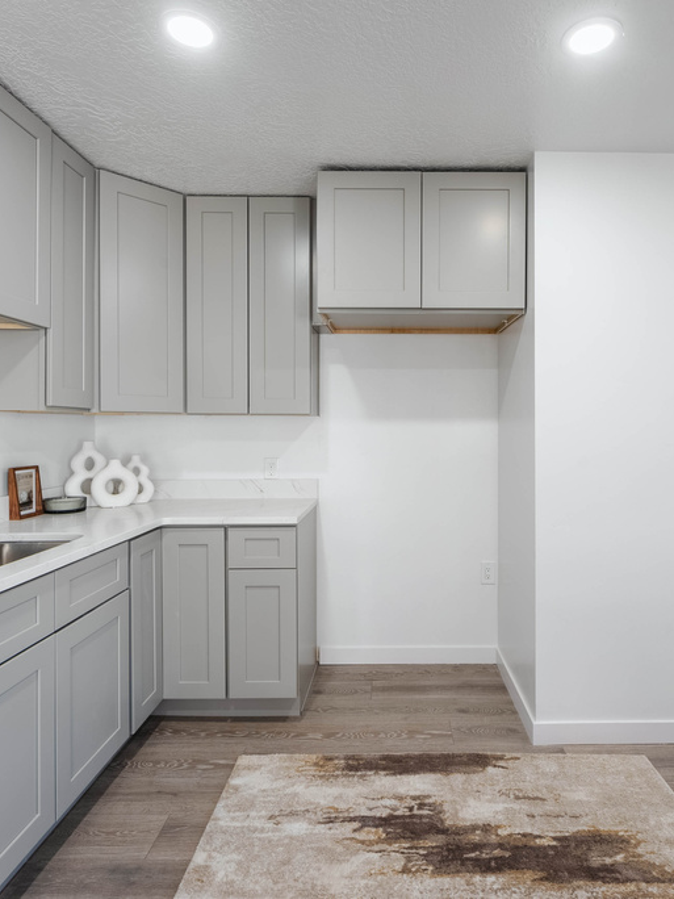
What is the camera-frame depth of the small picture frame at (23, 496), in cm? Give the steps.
Edges: (22, 466), (27, 518)
Actual span parallel to the image plane ≈ 21.8 cm
Span in pixels = √((27 - 22)² + (518 - 466)²) = 52 px
Focal length ≈ 610 px
Depth = focal length × actual span / span in pixels = 610 × 21.8 / 52 = 255.7 cm
